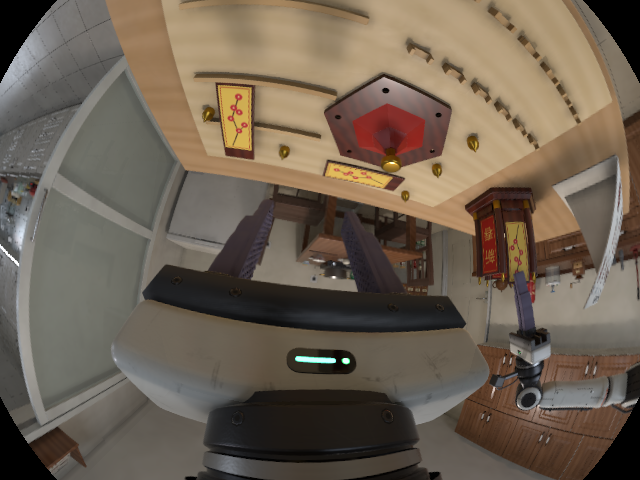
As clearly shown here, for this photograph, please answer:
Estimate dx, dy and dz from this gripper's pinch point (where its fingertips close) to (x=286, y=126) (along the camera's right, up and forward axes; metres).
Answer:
(-0.040, 0.152, 0.090)

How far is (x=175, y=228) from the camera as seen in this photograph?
67.96 inches

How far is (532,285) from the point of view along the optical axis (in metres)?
1.15

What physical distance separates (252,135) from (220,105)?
73 millimetres

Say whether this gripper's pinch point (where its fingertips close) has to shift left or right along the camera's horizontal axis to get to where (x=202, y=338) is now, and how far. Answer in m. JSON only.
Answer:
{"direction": "left", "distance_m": 0.021}

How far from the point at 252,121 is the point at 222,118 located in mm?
48

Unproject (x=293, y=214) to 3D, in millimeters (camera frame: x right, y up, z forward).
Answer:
(-228, 220, 1832)

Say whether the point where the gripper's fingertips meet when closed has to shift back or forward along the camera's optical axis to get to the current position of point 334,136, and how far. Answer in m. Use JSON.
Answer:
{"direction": "forward", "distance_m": 0.091}

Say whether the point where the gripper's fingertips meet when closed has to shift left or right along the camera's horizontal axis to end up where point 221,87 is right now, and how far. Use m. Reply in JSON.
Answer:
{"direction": "left", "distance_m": 0.118}

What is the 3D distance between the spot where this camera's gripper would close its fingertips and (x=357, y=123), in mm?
159

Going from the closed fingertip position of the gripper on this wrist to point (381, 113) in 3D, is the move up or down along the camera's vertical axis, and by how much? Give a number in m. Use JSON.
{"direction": "up", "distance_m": 0.138}

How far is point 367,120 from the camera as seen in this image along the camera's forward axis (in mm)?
250

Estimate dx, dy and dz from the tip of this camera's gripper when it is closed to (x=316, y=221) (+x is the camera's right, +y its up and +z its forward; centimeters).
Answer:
(-2.0, 14.5, 172.7)

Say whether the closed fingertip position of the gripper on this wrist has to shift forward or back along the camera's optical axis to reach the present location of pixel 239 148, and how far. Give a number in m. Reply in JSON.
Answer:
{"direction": "forward", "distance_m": 0.120}

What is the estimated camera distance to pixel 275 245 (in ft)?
8.40

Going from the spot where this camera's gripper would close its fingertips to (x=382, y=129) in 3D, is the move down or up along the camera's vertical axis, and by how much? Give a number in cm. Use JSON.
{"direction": "up", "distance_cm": 12.3}

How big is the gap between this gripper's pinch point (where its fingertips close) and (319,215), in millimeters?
1580

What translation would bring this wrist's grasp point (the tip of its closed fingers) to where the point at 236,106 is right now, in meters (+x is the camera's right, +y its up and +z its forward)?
(-0.105, 0.164, 0.037)

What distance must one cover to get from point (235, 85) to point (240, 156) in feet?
0.48

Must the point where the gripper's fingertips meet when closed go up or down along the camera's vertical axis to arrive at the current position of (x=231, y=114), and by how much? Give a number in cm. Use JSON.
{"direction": "up", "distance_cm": 16.0}
